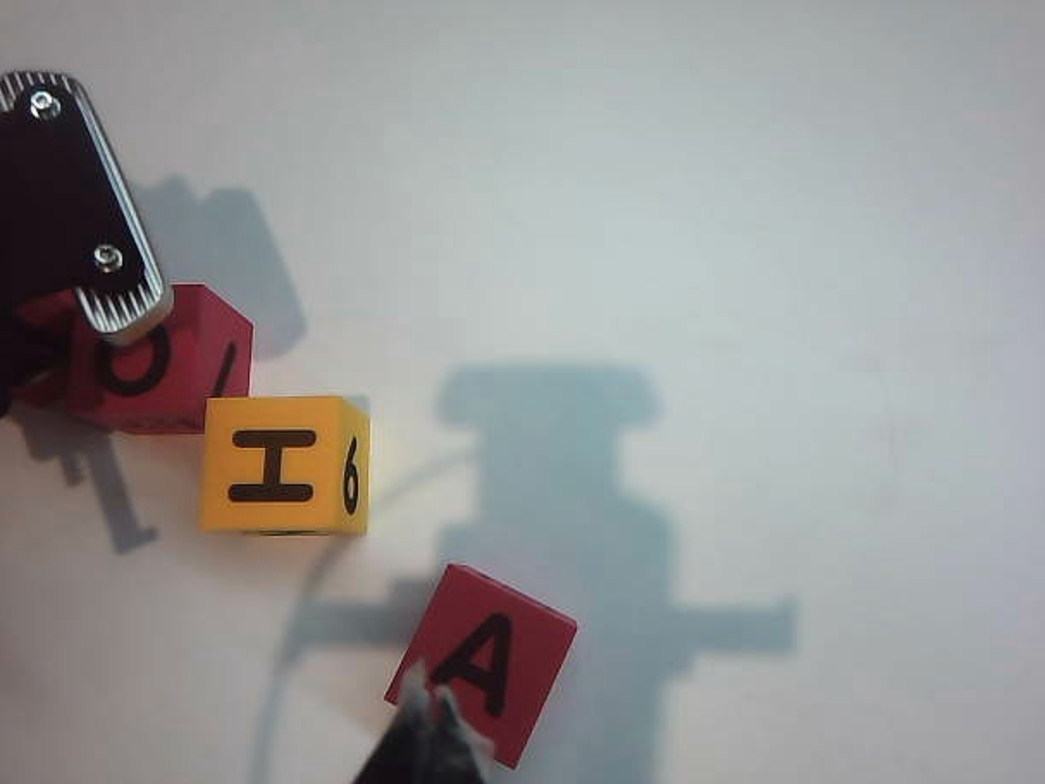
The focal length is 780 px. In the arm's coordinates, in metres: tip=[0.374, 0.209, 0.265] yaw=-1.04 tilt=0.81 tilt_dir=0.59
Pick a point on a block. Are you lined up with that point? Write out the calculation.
Block: pixel (491, 662)
Spot straight below the gripper: (513, 653)
Error right in the picture ≈ -0.006 m
Error up in the picture ≈ -0.003 m
Picture right, in the arm's axes = (cos(yaw), sin(yaw)) = (cos(-1.04), sin(-1.04)) = (0.506, -0.862)
Picture up, in the arm's axes = (-sin(yaw), cos(yaw)) = (0.862, 0.506)
Move = error right × picture right + error up × picture up = -0.006 × (0.506, -0.862) + (-0.003) × (0.862, 0.506) = (-0.006, 0.004) m
New position = tip + move = (0.374, 0.209) + (-0.006, 0.004) = (0.368, 0.213) m
Distance to move = √((-0.006)² + 0.004²) = 0.007 m
Lined up (within 0.02 m)? 0.007 < 0.02, so yes
